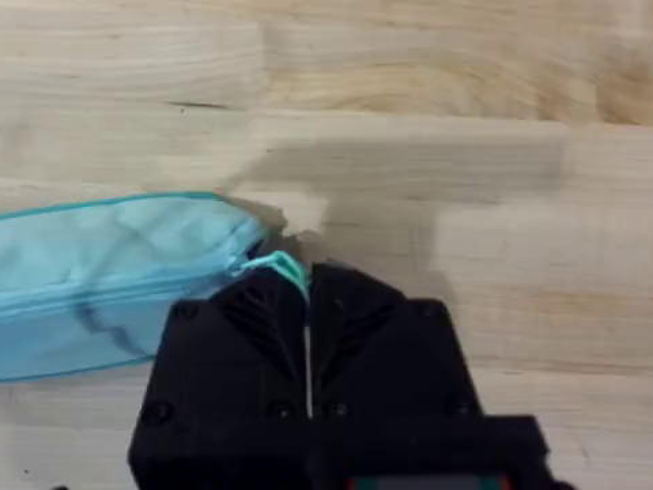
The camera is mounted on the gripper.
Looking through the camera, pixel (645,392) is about 283 millimeters away.
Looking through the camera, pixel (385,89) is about 268 millimeters away.
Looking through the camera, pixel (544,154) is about 273 millimeters away.
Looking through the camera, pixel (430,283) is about 275 millimeters away.
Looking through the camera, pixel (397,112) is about 269 millimeters away.
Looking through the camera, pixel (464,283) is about 276 millimeters away.
